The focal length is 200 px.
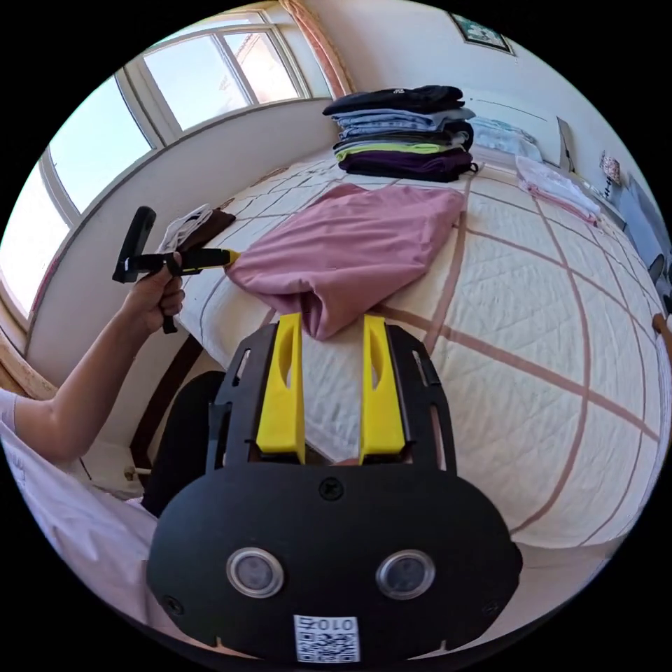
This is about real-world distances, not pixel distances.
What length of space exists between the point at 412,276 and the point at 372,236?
8.9cm

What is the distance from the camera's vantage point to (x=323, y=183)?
1.522 ft

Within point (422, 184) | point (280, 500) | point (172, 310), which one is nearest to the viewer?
point (280, 500)

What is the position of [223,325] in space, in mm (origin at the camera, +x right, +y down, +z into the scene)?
(-173, -29, 269)

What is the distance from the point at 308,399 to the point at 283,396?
11.6 cm

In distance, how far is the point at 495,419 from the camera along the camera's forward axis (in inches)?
4.55

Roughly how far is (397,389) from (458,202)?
314mm

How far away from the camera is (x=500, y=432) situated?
0.110 meters

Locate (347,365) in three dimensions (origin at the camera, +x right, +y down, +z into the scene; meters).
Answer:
(0.009, 0.019, 0.174)

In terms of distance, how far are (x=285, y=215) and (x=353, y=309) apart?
0.362m

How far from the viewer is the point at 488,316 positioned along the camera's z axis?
0.149 meters

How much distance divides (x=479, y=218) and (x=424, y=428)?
0.339 metres

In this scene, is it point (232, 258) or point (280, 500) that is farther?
point (232, 258)

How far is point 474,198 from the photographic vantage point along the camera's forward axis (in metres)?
0.260

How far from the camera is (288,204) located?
17.22 inches

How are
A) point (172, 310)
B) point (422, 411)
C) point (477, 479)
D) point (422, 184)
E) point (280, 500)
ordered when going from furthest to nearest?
point (422, 184) > point (172, 310) > point (477, 479) > point (422, 411) > point (280, 500)

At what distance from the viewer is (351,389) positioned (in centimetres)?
16.7

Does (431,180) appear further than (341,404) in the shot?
Yes

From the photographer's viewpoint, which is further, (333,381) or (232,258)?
(232,258)

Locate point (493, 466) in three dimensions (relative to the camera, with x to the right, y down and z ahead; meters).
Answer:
(0.121, 0.095, 0.104)

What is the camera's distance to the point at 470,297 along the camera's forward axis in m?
0.163

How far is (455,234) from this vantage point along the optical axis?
21.2 cm
